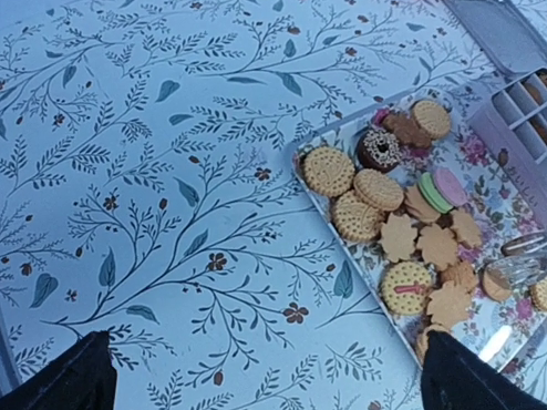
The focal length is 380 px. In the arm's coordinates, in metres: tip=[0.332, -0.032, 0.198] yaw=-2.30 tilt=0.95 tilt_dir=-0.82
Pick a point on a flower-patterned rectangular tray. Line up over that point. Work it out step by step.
Flower-patterned rectangular tray: pixel (497, 205)
Where the gripper would land: (236, 356)
Error right in the image: about 0.272 m
Error up in the image: about 0.133 m
Image right, in the arm's axes = (cos(yaw), sin(yaw)) = (cos(-2.30), sin(-2.30)) = (-0.666, -0.746)
Image up, in the arm's axes = (-sin(yaw), cos(yaw)) = (0.746, -0.666)
Move = error right * image right + error up * image up = 0.272 * (-0.666, -0.746) + 0.133 * (0.746, -0.666) = (-0.082, -0.291) m
New position = tip + move = (0.332, -0.032) + (-0.082, -0.291) = (0.250, -0.323) m
Distance to move = sqrt((-0.082)^2 + (-0.291)^2) = 0.302 m
Lined up already (within 0.02 m)? 0.302 >= 0.02, so no
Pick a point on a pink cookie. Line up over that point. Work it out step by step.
Pink cookie: pixel (449, 185)
Where the gripper would land: (236, 356)
Error right in the image: about 0.197 m
Error up in the image: about 0.145 m
Image right, in the arm's axes = (cos(yaw), sin(yaw)) = (cos(-2.30), sin(-2.30)) = (-0.666, -0.746)
Image up, in the arm's axes = (-sin(yaw), cos(yaw)) = (0.746, -0.666)
Move = error right * image right + error up * image up = 0.197 * (-0.666, -0.746) + 0.145 * (0.746, -0.666) = (-0.023, -0.244) m
New position = tip + move = (0.332, -0.032) + (-0.023, -0.244) = (0.309, -0.276) m
Distance to move = sqrt((-0.023)^2 + (-0.244)^2) = 0.245 m
Lined up already (within 0.02 m)? 0.245 >= 0.02, so no
